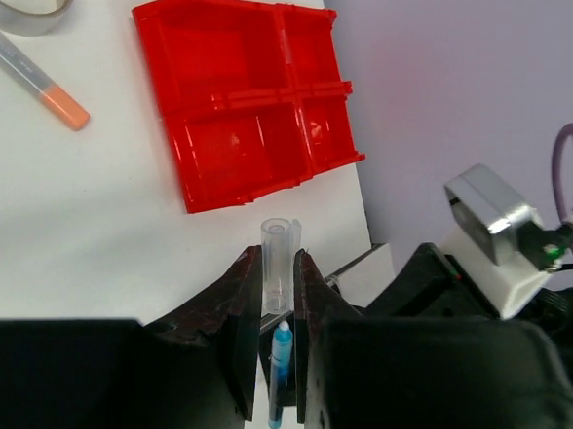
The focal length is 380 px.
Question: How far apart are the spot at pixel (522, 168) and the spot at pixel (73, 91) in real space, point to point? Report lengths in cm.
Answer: about 64.5 centimeters

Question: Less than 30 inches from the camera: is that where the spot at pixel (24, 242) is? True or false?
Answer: true

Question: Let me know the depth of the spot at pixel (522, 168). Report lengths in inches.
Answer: about 24.0 inches

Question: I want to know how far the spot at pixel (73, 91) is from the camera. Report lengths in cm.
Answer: about 40.4 centimeters

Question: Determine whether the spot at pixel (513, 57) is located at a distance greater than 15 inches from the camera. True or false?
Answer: true

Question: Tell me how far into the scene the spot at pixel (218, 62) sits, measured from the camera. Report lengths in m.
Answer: about 0.534 meters

